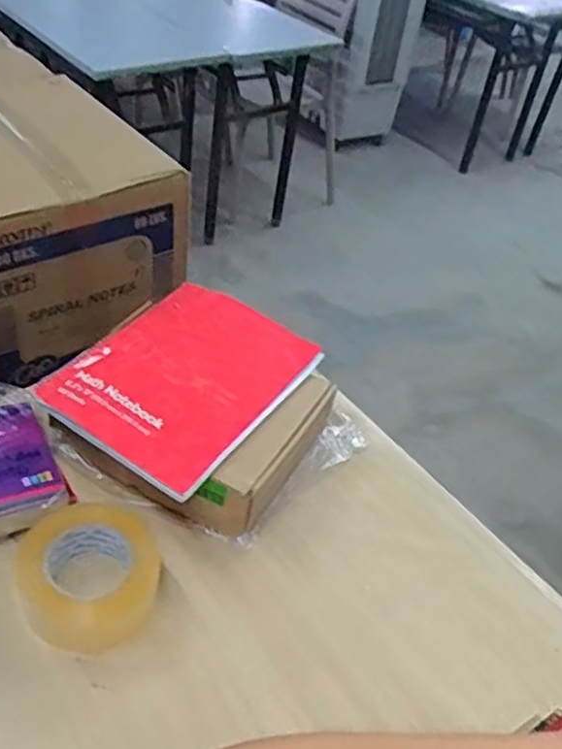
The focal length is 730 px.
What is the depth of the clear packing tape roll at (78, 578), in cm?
69.7
